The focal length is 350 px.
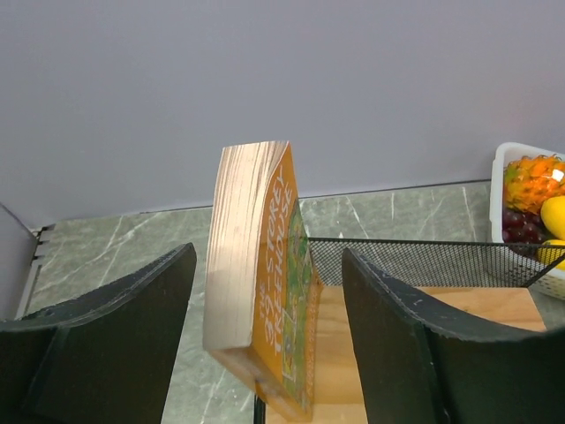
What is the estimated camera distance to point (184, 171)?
0.573 m

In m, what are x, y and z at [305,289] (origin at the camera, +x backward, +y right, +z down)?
(-0.292, 0.020, 0.063)

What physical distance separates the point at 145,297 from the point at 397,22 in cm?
44.4

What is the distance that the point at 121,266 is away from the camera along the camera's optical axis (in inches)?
22.14

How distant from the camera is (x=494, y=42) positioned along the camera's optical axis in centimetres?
45.4

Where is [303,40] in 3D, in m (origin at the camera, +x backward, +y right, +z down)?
(-0.416, 0.027, -0.211)

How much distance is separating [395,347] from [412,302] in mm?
12

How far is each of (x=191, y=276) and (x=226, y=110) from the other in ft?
1.253

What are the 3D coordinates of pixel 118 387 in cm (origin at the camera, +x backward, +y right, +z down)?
(-8.3, -3.9, 4.2)

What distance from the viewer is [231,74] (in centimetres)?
44.0

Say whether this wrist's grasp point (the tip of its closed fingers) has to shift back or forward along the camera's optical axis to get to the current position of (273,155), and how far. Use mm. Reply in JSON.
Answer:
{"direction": "forward", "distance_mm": 54}

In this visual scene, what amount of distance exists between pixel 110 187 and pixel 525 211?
0.690 meters

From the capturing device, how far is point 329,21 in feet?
1.317

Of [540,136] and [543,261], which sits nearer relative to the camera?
[543,261]

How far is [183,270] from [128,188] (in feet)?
1.646

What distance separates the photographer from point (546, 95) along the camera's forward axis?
543 mm

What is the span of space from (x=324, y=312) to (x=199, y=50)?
331 mm

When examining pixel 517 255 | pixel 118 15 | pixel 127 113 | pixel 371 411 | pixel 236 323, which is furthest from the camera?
pixel 127 113

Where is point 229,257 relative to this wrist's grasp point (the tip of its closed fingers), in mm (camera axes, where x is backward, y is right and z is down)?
(-13, -19, 3)

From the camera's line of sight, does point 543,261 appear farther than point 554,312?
No

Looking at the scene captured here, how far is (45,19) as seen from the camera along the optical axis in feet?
1.155

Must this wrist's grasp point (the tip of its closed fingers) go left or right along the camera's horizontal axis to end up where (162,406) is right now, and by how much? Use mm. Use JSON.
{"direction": "left", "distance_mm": 34}

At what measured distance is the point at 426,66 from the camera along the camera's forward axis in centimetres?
47.2

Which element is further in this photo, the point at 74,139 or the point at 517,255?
the point at 74,139

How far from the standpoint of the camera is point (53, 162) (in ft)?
1.652

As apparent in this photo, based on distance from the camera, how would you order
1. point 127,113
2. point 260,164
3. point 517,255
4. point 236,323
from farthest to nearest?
point 127,113
point 517,255
point 260,164
point 236,323

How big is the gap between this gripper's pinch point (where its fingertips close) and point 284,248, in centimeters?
7.3
